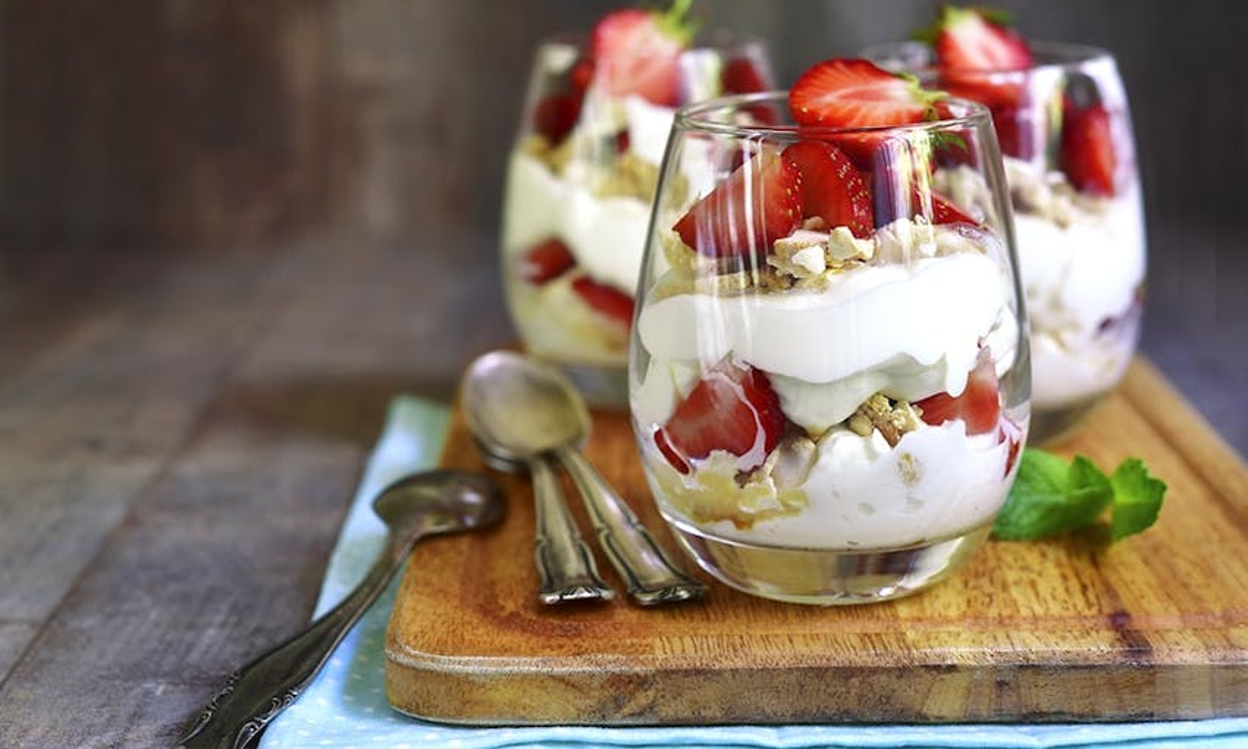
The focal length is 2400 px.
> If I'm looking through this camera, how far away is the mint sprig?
About 539 millimeters.
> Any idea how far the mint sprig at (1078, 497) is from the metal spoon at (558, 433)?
About 138 millimeters.
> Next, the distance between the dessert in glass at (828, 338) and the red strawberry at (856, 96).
About 57 millimeters.
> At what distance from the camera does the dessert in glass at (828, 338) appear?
About 468 millimeters.
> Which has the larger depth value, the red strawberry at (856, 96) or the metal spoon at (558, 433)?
The metal spoon.
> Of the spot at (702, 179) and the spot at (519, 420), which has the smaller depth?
The spot at (702, 179).
